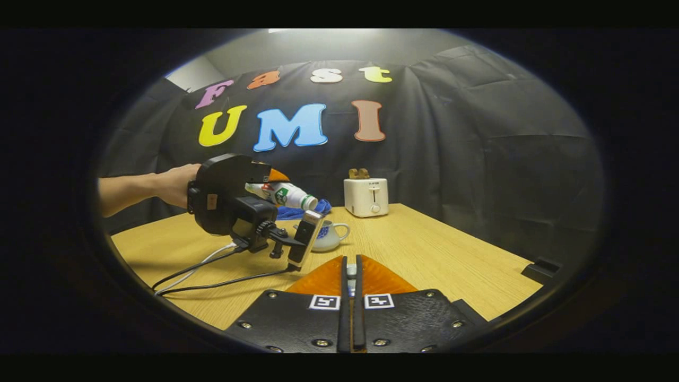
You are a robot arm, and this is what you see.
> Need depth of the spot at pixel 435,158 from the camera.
Relative to the camera, the spot at pixel 435,158 sits at a depth of 661 mm.
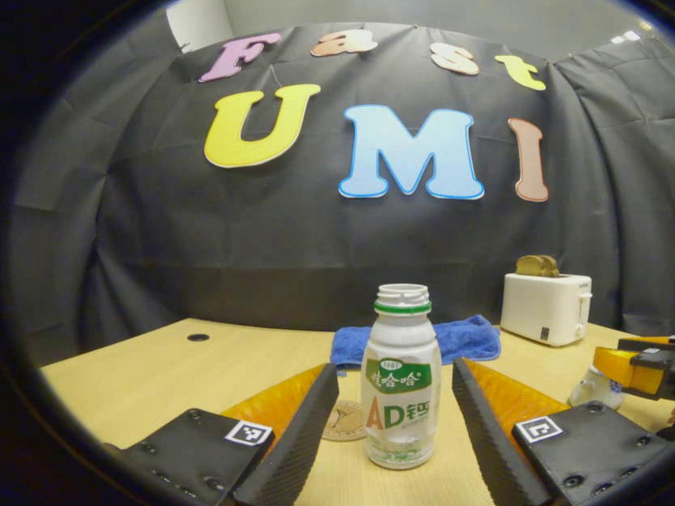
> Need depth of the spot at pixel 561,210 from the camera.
Relative to the camera, the spot at pixel 561,210 sits at a depth of 666 mm.
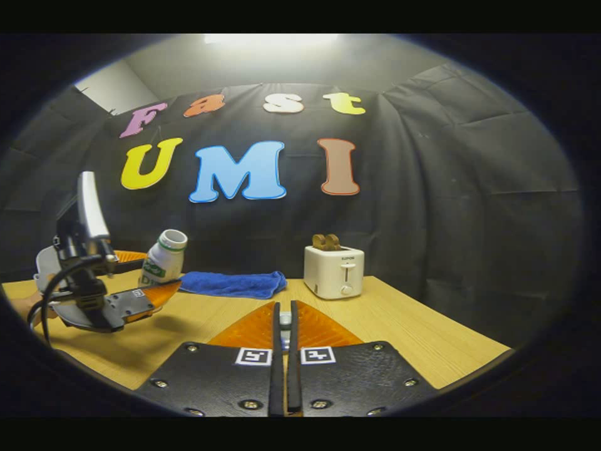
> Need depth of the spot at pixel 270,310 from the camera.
Relative to the camera, the spot at pixel 270,310 sits at a depth of 118 mm.
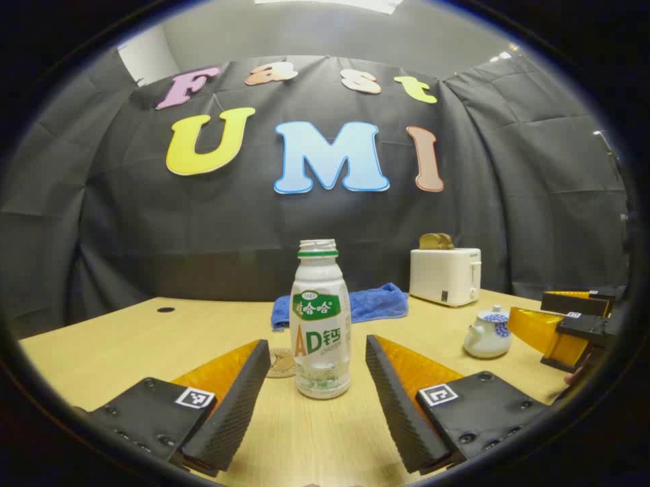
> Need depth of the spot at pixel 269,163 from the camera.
Relative to the camera, the spot at pixel 269,163 sits at a depth of 741 mm.
